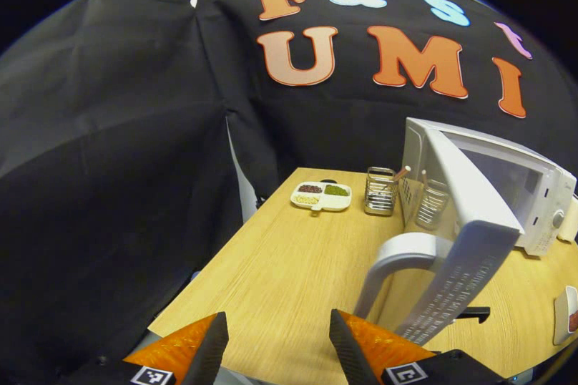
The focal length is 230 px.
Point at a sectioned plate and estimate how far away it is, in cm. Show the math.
Position in the image: (331, 202)
Edge pixels: (290, 196), (351, 196)
Apparent span = 351 − 290 = 61 px
Physical span ≈ 18.2 cm
Distance = focal length × physical span ÷ apparent span = 230 × 18.2 ÷ 61 = 68.6 cm
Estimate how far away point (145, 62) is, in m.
0.537
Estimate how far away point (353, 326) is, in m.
0.117
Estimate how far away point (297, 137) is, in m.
0.979
